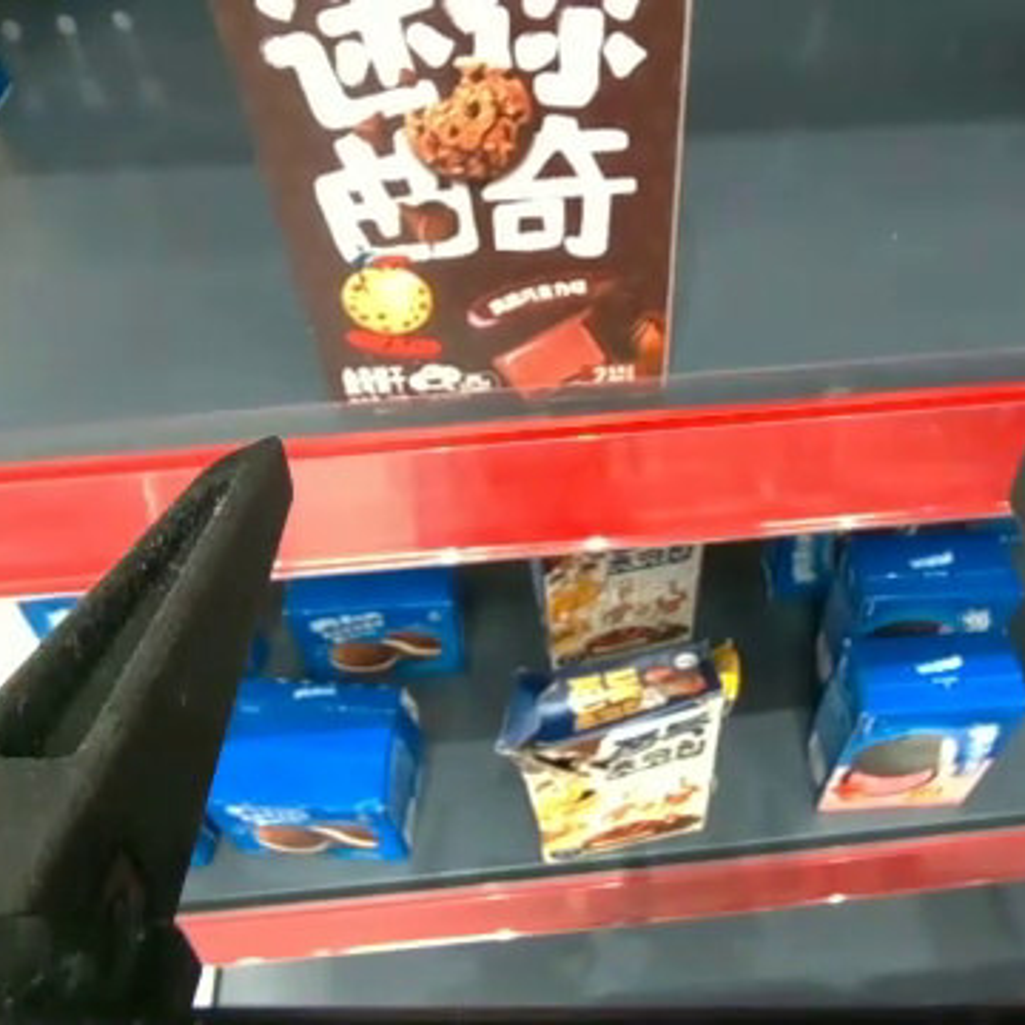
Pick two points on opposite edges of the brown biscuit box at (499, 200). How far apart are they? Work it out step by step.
True span ≈ 9.0 cm
Edge pixels: (274, 200), (676, 200)
Span in the image = 676 − 274 = 402 px
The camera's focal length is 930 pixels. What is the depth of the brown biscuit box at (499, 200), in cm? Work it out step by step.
Distance from the camera = focal length × true span ÷ span in the image = 930 × 9.0 ÷ 402 = 20.8 cm
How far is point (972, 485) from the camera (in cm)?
27.5
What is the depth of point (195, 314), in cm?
28.0
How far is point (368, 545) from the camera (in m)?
0.267
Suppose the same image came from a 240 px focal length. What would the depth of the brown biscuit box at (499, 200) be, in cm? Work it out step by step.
Distance from the camera = focal length × true span ÷ span in the image = 240 × 9.0 ÷ 402 = 5.4 cm
